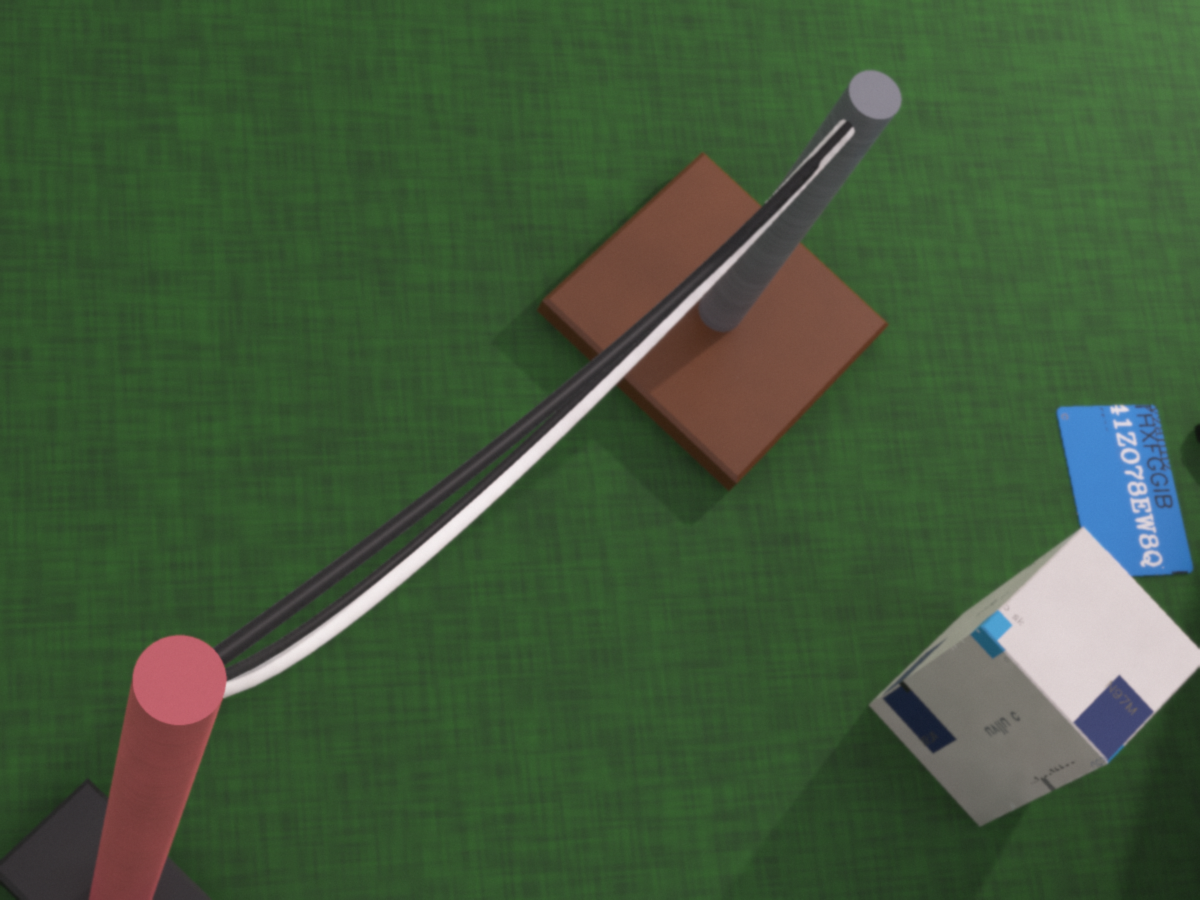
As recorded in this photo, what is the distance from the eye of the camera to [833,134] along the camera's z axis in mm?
823

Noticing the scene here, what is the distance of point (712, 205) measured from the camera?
3.331 ft

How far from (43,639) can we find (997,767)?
398 mm

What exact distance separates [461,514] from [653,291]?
0.248m

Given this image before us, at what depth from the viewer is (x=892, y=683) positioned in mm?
957

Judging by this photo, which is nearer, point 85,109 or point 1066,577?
point 1066,577

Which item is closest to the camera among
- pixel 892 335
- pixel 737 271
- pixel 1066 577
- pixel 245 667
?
pixel 245 667

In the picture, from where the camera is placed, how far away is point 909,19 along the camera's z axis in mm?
1102

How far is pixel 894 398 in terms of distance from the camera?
1.020 metres

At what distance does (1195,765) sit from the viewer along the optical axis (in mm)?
990

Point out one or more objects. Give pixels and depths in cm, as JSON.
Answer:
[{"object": "box", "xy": [1038, 680], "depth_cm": 84.5}]

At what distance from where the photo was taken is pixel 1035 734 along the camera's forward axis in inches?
34.17

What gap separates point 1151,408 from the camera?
1053 millimetres

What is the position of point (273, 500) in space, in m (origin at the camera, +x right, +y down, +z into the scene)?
(-0.140, 0.022, 0.926)

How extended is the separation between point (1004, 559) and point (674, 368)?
179 mm

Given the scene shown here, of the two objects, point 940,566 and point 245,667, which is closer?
point 245,667

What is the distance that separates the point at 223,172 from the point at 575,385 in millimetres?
301

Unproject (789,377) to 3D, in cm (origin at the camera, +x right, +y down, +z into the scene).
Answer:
(8.7, -3.3, 99.3)
